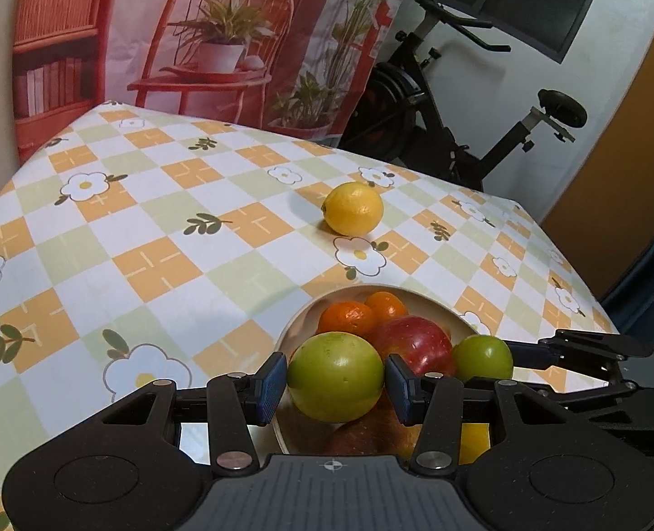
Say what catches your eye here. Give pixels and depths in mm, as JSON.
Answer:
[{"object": "yellow-green apple", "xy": [336, 375], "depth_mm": 136}, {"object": "exercise bike", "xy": [429, 110], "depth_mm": 1246}, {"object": "lemon", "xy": [353, 208], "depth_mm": 321}, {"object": "beige bowl", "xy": [296, 323], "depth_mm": 217}, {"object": "checked flower cloth", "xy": [160, 255], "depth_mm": 254}]

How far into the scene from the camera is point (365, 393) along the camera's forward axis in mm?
138

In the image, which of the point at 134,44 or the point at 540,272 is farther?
the point at 134,44

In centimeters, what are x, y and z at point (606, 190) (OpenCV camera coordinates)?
(78.5, -22.2, 69.8)

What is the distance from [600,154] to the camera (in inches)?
26.76

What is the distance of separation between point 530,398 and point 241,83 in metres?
1.002

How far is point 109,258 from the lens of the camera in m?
0.232

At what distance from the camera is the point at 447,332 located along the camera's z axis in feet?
0.902

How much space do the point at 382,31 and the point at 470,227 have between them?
104.9cm

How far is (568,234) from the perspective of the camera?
82.0 cm

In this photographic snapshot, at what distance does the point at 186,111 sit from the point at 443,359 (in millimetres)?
878

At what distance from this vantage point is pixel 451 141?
3.619 ft

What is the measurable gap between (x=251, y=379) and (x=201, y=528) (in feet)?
0.241

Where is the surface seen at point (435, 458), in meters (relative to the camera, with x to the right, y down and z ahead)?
(0.022, 0.039, 0.058)

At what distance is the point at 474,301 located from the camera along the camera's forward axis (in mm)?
350

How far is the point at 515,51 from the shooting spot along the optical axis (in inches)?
43.94

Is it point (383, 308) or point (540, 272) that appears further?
point (540, 272)

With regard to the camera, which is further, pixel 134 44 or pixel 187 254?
pixel 134 44
